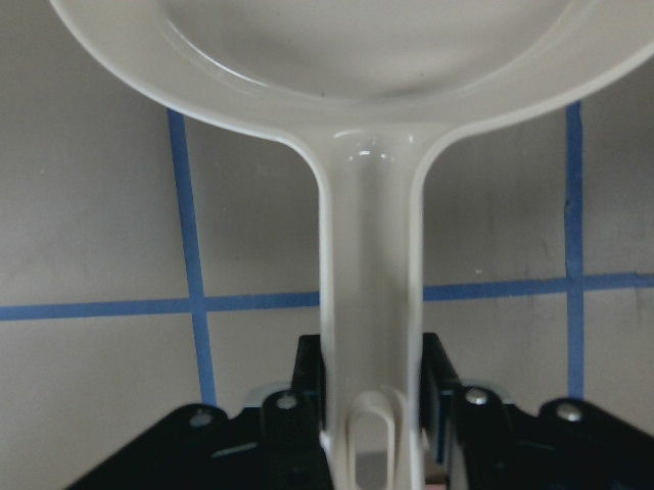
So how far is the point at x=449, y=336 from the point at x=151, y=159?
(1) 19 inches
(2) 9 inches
(2) 9 inches

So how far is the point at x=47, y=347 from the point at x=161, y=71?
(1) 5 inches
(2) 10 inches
(2) 10 inches

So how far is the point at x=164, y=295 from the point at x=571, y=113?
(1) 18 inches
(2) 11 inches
(2) 11 inches

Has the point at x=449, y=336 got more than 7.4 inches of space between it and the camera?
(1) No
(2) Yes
(2) Yes

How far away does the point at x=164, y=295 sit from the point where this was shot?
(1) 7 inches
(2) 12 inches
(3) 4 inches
(2) 12 inches

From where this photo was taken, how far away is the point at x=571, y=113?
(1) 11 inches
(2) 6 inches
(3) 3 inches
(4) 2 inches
(1) 11 inches

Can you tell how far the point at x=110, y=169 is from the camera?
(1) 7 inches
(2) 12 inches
(2) 12 inches

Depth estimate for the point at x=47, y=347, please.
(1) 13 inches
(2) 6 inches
(1) 13 inches

